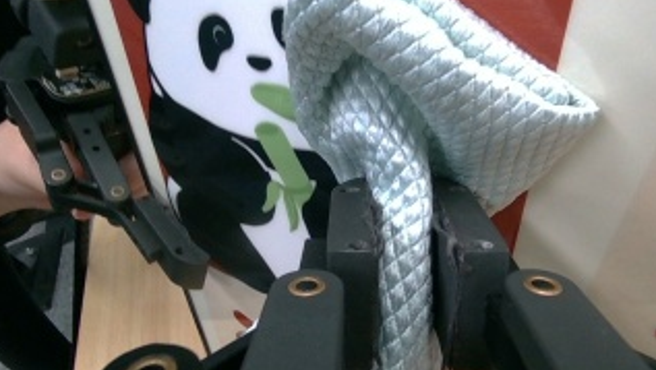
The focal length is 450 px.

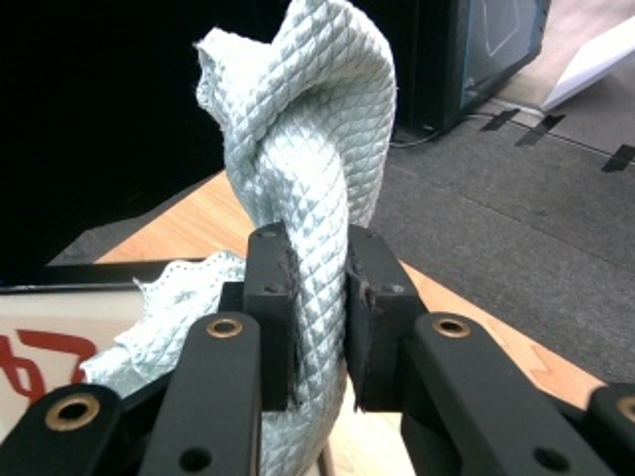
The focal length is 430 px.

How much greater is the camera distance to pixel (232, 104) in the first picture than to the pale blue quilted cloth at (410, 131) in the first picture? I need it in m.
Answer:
0.058 m
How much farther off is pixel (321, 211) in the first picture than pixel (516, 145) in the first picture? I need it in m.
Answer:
0.066 m
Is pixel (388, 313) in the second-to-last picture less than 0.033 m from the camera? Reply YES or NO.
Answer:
NO
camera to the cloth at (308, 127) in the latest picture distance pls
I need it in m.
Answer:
0.095 m
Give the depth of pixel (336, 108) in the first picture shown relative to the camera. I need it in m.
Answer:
0.091 m
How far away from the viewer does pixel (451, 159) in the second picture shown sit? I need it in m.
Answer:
1.518 m
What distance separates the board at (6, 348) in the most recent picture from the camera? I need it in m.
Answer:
0.138 m
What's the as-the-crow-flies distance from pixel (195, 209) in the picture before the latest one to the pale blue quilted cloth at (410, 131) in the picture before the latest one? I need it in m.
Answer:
0.123 m
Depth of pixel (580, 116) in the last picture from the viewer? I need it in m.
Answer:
1.566 m
